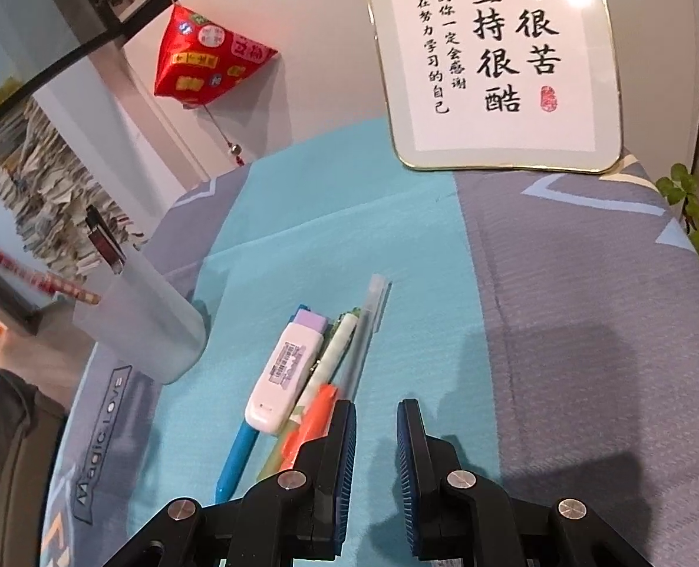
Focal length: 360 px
- Identify whichever of the surface at [476, 384] and the surface at [554, 239] lies farther from the camera.
- the surface at [554, 239]
- farther from camera: the surface at [550, 298] or the surface at [497, 161]?
- the surface at [497, 161]
- Need the camera-distance difference: the surface at [317, 105] minus the surface at [457, 387].
- about 430 mm
- Estimate the true distance between the surface at [550, 298] and the surface at [457, 387].
- about 73 mm
- camera to the surface at [355, 112] distance pls
- about 603 mm
- The surface at [554, 239] from the surface at [317, 105], distance?
- about 531 mm
